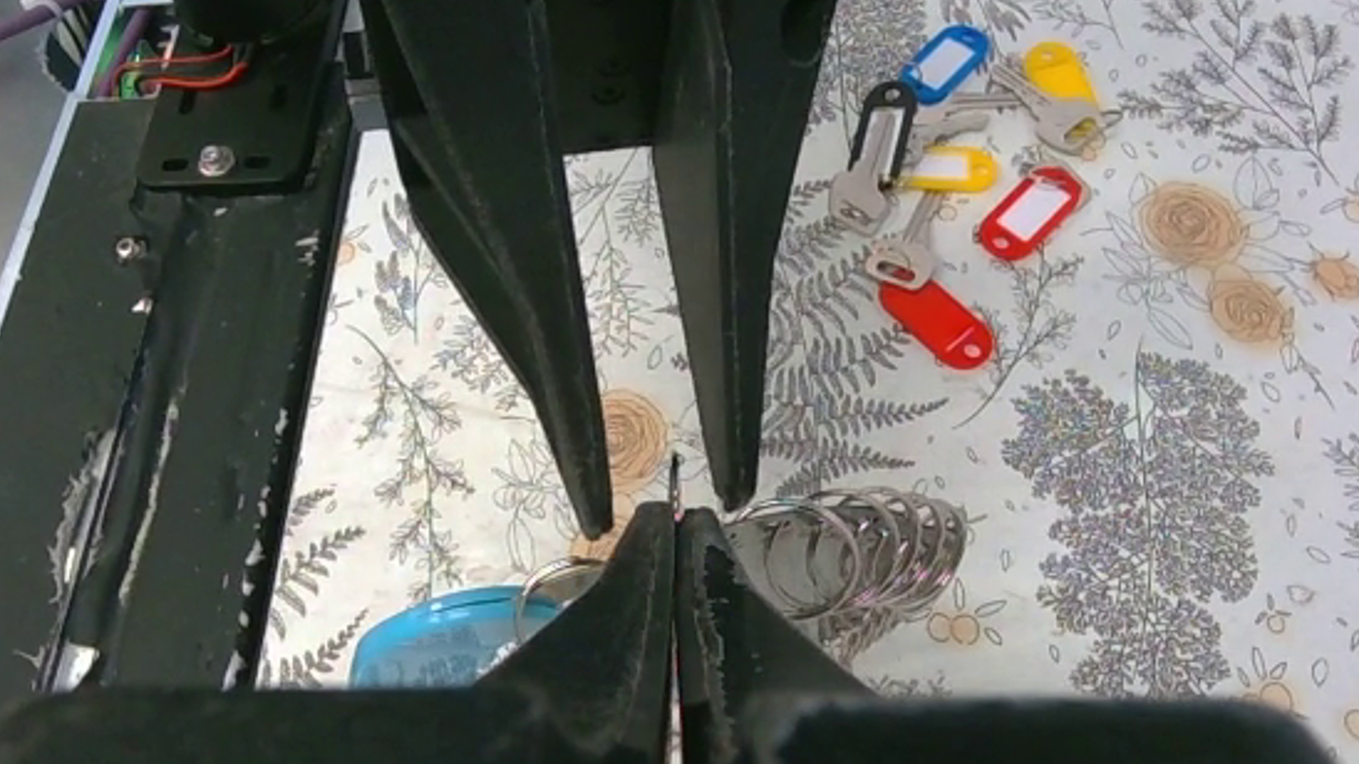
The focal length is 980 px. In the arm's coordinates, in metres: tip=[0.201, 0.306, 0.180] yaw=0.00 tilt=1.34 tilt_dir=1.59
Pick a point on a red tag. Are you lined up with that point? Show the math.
Red tag: at (931, 313)
Where the gripper would land if lowered vertically: (709, 717)
Offset right in the image ≈ 0.083 m
Offset up in the image ≈ 0.143 m
Image right, in the arm's axes = (cos(yaw), sin(yaw)) = (cos(0.00), sin(0.00)) = (1.000, 0.000)
Image up, in the arm's axes = (-sin(yaw), cos(yaw)) = (0.000, 1.000)
Move = offset right × image right + offset up × image up = 0.083 × (1.000, 0.000) + 0.143 × (0.000, 1.000) = (0.083, 0.143) m
Target = tip + move = (0.201, 0.306) + (0.083, 0.143) = (0.284, 0.449) m
Distance to move = √(0.083² + 0.143²) = 0.165 m
Lined up (within 0.02 m)? 0.165 ≥ 0.02, so no
